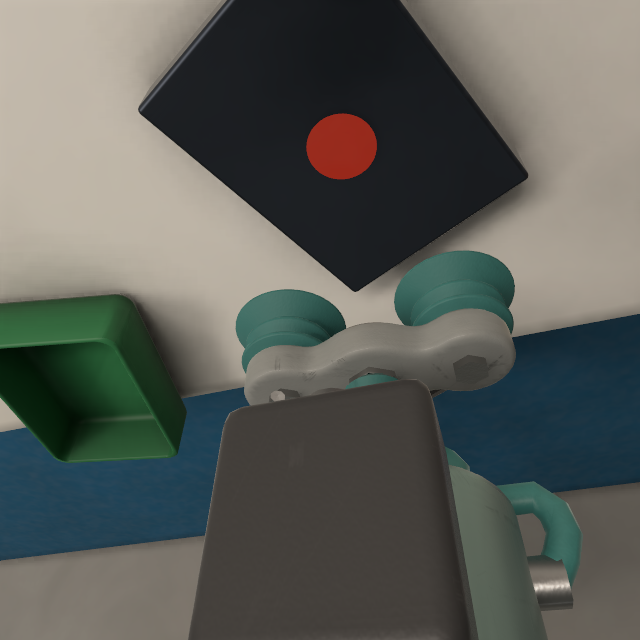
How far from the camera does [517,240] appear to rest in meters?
0.252

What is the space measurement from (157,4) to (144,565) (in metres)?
2.466

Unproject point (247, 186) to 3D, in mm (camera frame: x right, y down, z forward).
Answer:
(-29, -53, 210)

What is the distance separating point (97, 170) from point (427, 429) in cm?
20.8

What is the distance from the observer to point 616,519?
72.51 inches

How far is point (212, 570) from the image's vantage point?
6.4cm

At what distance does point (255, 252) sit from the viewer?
0.849 ft

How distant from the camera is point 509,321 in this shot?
13.6 cm

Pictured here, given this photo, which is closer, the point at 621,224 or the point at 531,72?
the point at 531,72

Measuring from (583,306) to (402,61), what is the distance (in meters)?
0.172

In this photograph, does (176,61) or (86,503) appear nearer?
(176,61)

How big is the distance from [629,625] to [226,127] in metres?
2.008

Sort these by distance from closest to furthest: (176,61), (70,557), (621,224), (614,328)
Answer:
(176,61) → (621,224) → (614,328) → (70,557)

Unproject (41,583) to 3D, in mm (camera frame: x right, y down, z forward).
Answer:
(-1224, 1158, 2345)

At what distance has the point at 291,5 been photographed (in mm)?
165

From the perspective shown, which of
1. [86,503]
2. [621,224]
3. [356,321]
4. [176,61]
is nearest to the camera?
[176,61]

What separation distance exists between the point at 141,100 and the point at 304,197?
73mm

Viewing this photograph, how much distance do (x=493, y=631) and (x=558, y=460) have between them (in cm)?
194.5

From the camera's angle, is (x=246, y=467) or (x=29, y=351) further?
(x=29, y=351)

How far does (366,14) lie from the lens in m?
0.167

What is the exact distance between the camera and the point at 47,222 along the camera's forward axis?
0.248 m

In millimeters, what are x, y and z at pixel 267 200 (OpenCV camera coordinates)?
(-21, -48, 215)

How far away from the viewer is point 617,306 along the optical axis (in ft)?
0.925
